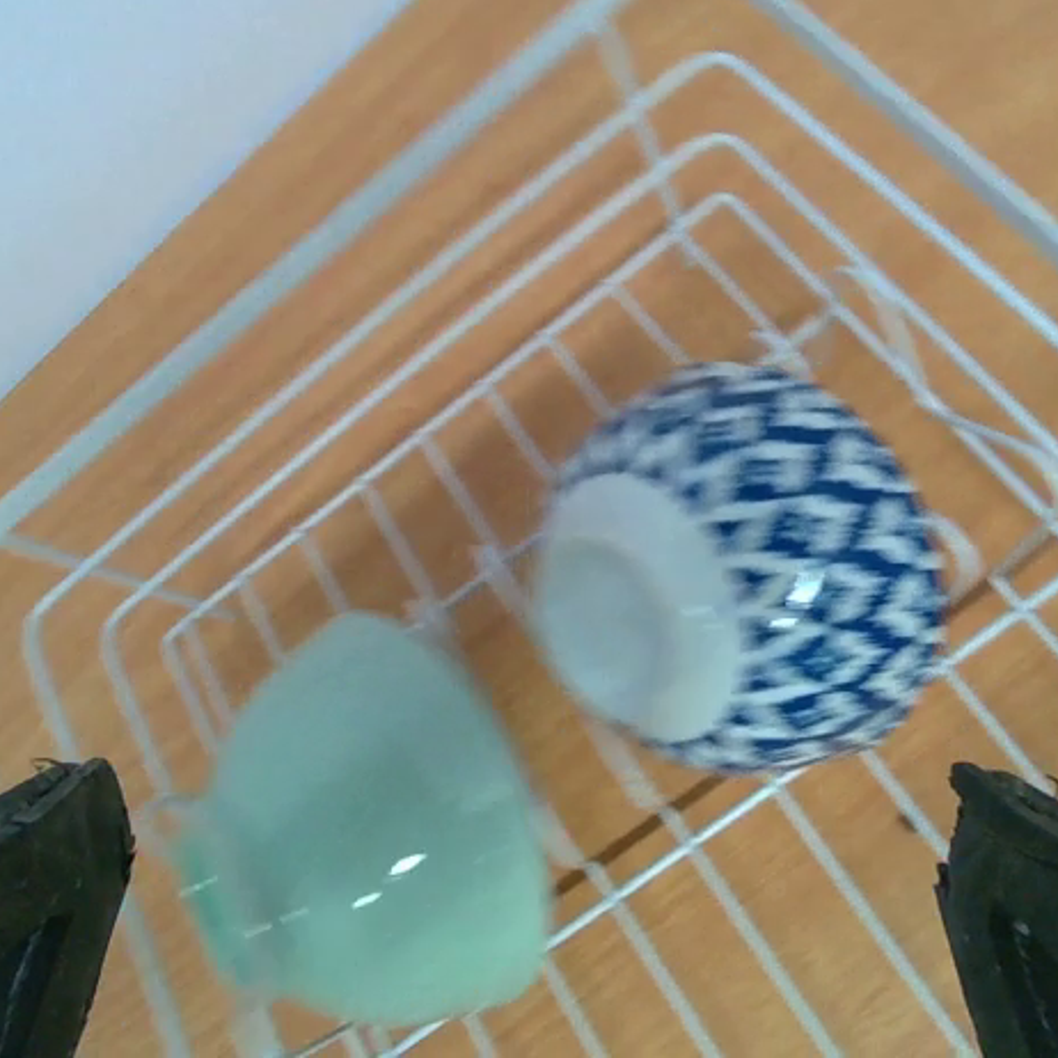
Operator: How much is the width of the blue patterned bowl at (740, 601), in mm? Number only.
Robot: 100
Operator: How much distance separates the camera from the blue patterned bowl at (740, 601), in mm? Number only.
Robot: 201
